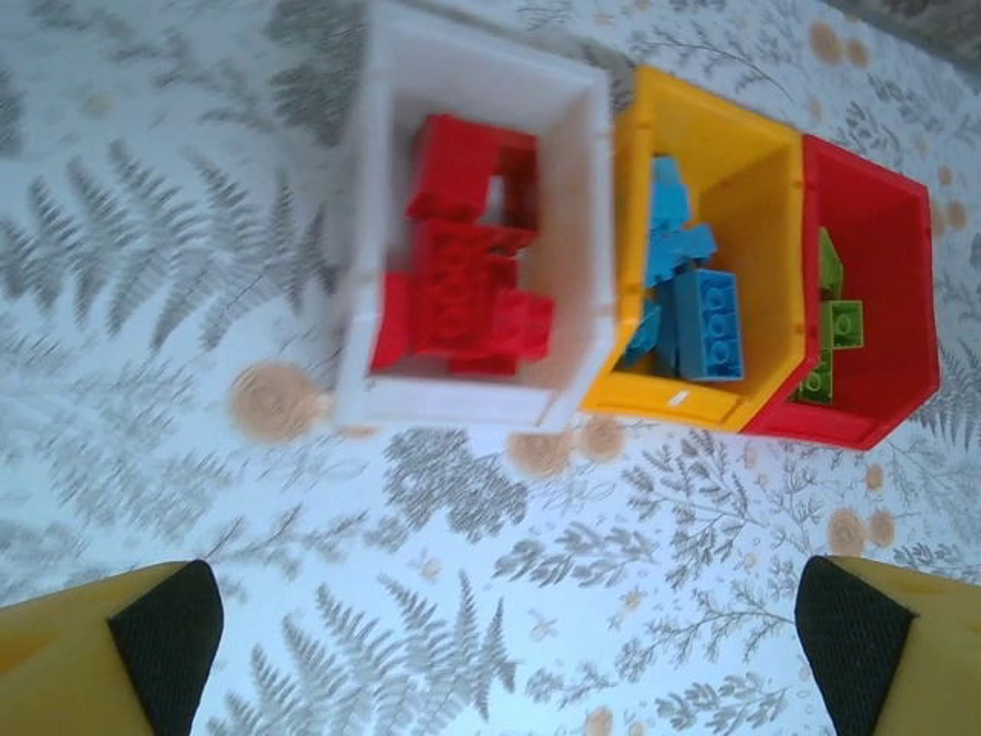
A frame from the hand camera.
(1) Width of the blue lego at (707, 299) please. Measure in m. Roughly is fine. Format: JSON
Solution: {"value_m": 0.04}
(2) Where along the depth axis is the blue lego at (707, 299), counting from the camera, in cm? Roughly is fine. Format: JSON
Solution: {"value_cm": 34}
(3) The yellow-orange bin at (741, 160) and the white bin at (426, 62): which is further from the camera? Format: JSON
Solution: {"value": "yellow-orange bin"}
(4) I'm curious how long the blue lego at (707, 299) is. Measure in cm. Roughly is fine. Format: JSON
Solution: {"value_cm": 6}
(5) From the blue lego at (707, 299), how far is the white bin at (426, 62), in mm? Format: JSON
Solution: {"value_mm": 198}
